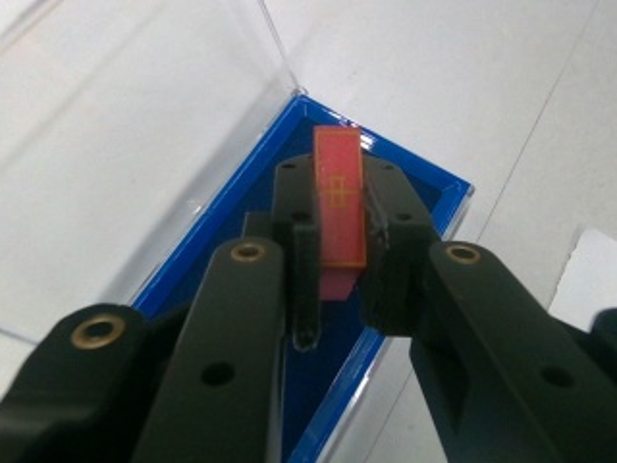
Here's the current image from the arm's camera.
How far off is the red card at (336, 205) from whoever took this picture? (Unit: metres) Leave out the unit.
0.103
Which is farther from the spot the photo was taken from, the surface at (238, 116) or the surface at (338, 197)?
surface at (238, 116)
quick q: the surface at (240, 269) farther from cam than the surface at (93, 29)?
no
